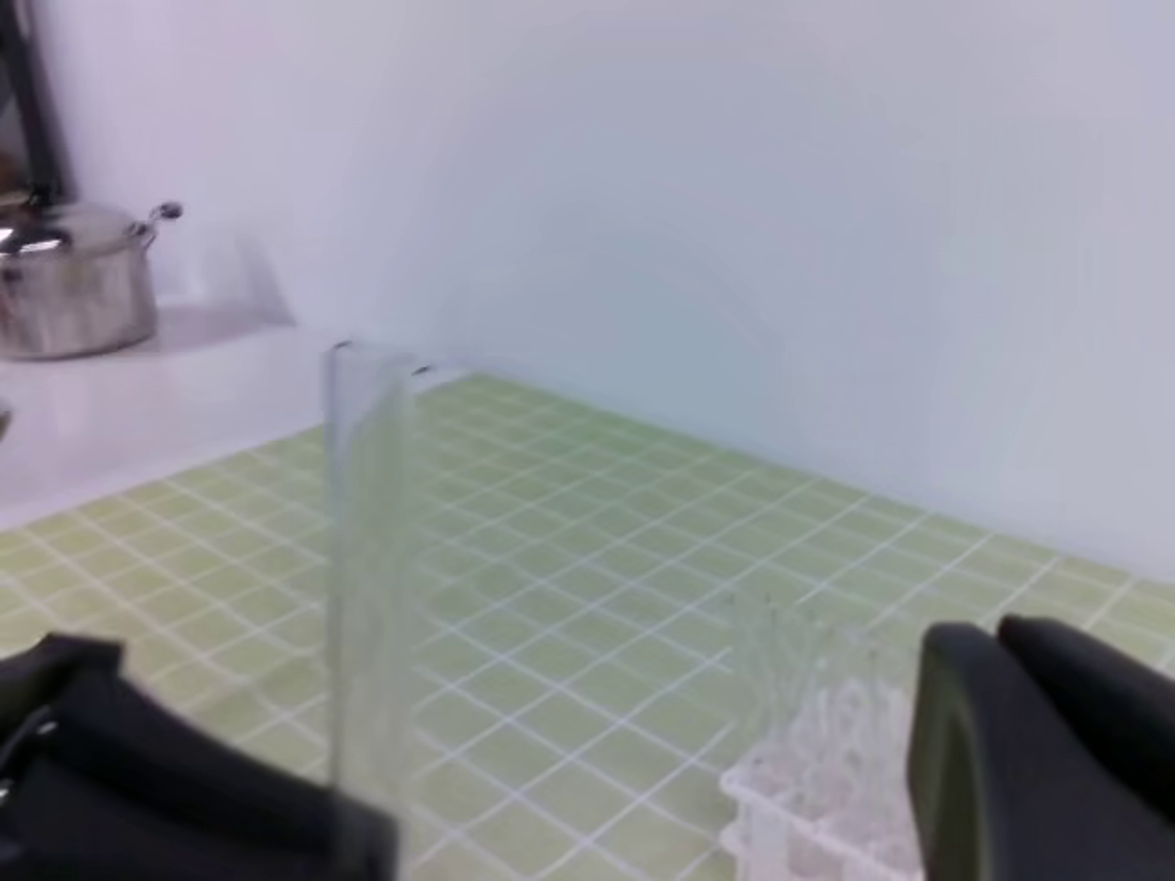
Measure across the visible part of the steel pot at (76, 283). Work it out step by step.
True size ≈ 17.9 cm
Opposite edges: (90, 206), (90, 353)
Apparent size = 353 − 206 = 147 px
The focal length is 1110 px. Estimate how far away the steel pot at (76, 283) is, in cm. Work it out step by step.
Distance = focal length × true size / apparent size = 1110 × 17.9 / 147 = 135.2 cm
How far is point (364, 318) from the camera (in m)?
1.29
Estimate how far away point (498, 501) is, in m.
0.87
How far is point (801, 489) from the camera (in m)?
0.88
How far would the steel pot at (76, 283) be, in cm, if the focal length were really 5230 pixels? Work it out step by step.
Distance = focal length × true size / apparent size = 5230 × 17.9 / 147 = 636.9 cm
